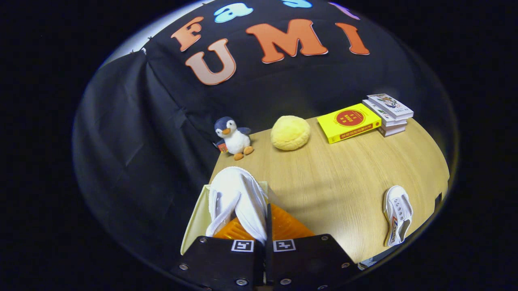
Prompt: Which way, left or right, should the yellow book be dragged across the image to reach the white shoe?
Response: left

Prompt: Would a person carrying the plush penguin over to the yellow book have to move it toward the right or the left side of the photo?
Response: right

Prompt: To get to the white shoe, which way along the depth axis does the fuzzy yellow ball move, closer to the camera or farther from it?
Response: closer

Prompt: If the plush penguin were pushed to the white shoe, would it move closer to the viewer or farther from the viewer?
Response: closer

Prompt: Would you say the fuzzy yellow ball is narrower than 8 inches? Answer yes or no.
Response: yes

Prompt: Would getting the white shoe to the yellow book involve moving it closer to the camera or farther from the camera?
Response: farther

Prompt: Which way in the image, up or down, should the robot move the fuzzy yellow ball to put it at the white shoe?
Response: down

